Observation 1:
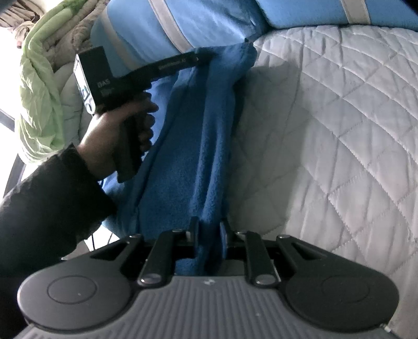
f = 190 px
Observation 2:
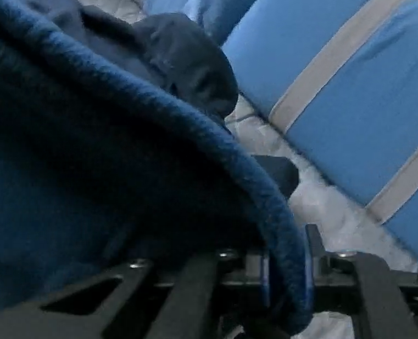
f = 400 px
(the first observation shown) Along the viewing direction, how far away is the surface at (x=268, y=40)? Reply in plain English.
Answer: I'd estimate 29.5cm.
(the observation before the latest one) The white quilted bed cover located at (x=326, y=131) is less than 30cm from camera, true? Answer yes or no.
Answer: Yes
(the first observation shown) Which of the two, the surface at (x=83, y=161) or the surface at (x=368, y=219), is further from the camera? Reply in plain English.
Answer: I'd go with the surface at (x=83, y=161).
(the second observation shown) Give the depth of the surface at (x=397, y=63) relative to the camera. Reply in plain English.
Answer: 56.4cm or so.
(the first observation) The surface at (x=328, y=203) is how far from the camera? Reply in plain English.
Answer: Its depth is about 14.7cm.
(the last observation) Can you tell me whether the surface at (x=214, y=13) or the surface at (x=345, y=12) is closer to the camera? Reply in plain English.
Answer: That would be the surface at (x=345, y=12).
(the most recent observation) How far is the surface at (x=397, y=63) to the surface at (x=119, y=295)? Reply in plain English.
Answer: approx 60.7cm
